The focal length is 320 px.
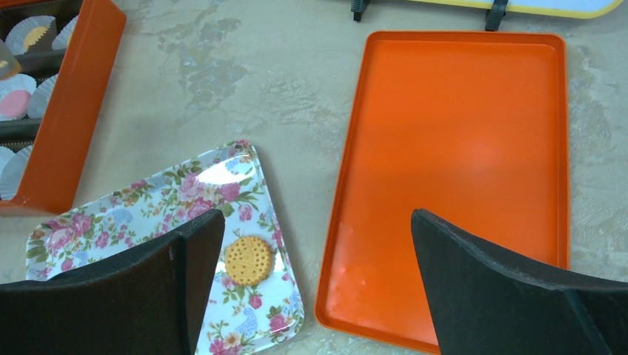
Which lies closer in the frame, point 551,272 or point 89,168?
point 551,272

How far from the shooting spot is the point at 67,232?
0.380m

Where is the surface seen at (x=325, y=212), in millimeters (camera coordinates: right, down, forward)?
(5, 30, 327)

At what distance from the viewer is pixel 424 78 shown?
0.349m

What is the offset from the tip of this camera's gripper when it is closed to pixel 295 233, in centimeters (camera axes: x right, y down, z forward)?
(-2.4, 3.6, 17.7)

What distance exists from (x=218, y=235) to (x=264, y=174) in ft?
0.709

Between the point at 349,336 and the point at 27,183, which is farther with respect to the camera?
the point at 27,183

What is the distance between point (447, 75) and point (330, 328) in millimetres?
283

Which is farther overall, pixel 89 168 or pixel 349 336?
pixel 89 168

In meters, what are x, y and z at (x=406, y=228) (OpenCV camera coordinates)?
(0.082, 0.043, 0.306)

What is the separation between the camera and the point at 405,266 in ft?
0.971

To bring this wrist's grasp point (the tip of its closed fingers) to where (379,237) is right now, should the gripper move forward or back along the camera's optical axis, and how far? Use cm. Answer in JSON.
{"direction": "forward", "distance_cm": 15.9}

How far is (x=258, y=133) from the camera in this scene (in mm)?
372

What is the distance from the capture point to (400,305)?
0.941ft

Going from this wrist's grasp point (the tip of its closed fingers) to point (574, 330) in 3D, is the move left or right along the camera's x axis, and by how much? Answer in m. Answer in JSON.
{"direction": "right", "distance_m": 0.047}

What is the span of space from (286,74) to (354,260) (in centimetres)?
23.4

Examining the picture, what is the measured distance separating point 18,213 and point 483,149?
533 millimetres

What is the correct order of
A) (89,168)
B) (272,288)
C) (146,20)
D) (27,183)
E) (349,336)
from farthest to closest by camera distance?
1. (146,20)
2. (89,168)
3. (27,183)
4. (272,288)
5. (349,336)

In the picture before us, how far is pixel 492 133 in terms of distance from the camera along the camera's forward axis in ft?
1.037

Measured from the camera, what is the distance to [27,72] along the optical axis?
0.457 m

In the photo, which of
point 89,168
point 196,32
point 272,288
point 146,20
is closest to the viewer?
point 272,288

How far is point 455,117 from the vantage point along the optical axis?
329mm

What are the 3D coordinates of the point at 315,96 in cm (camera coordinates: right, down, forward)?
(-0.5, -10.0, 37.2)

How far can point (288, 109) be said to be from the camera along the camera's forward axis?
374 mm

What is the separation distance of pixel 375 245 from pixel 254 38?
306 millimetres

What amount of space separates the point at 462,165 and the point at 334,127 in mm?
137

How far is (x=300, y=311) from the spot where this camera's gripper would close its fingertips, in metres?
0.177
